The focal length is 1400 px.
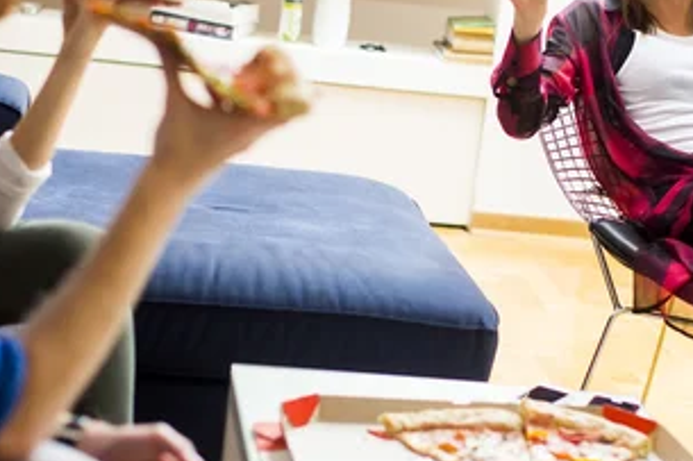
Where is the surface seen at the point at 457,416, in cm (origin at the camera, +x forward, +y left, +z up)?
(171, -14, -23)

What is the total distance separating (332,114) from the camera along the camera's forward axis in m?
4.23

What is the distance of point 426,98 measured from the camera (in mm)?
4256

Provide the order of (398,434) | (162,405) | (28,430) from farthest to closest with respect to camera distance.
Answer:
(162,405) > (398,434) > (28,430)

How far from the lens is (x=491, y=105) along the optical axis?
14.0ft

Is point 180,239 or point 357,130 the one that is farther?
point 357,130

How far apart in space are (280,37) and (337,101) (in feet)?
0.99

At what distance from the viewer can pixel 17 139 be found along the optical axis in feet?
5.53

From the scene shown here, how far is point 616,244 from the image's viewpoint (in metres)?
2.40

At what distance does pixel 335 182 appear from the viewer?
2830 mm

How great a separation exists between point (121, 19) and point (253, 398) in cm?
54

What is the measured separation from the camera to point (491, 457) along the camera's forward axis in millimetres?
1633

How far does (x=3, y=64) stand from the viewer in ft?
13.5

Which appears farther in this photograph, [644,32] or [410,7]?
[410,7]

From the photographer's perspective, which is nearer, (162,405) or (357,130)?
(162,405)

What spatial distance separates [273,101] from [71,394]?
0.29 meters

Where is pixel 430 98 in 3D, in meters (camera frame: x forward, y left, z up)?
(4.26, -0.26, 0.40)

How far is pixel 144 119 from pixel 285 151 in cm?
43

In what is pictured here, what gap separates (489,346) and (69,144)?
2370 millimetres

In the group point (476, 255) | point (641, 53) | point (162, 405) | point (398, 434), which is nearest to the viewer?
point (398, 434)

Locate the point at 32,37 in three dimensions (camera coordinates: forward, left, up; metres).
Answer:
(4.11, 0.92, 0.57)

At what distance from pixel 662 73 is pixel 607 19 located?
155mm

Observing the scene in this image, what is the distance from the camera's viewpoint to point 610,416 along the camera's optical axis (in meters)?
1.76
